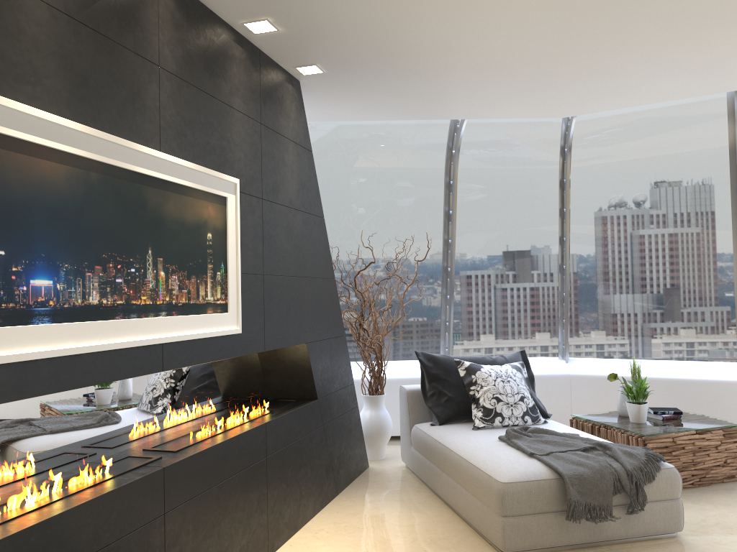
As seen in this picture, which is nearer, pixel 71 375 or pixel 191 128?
pixel 71 375

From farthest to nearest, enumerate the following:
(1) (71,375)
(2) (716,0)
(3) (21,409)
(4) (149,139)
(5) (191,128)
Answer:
(2) (716,0) → (5) (191,128) → (4) (149,139) → (3) (21,409) → (1) (71,375)

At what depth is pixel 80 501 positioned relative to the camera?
225 centimetres

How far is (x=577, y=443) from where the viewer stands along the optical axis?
13.1 ft

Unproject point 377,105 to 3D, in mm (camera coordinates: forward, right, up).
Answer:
(4818, 68, 1290)

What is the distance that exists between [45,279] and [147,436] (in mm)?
1340

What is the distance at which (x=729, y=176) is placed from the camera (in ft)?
19.0

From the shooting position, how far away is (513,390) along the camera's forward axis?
487 centimetres

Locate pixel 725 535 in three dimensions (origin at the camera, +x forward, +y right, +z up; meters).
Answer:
(3.76, 2.11, -1.53)

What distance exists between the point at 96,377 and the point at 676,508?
3.28 meters

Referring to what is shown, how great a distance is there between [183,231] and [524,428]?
109 inches

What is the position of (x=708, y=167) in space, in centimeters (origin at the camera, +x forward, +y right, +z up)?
(585, 312, 100)

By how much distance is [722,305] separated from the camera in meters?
6.11

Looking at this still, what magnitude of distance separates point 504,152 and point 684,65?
92.9 inches

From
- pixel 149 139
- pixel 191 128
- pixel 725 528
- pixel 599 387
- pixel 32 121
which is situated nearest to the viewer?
pixel 32 121

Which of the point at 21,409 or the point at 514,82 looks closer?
the point at 21,409

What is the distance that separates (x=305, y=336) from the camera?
4.19 meters

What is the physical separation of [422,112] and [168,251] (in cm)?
288

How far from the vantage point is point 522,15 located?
331 cm

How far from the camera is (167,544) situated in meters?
2.69

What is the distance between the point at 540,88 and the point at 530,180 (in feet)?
6.78

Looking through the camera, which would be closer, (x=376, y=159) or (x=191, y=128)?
(x=191, y=128)

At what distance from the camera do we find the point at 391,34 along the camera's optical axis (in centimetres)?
351
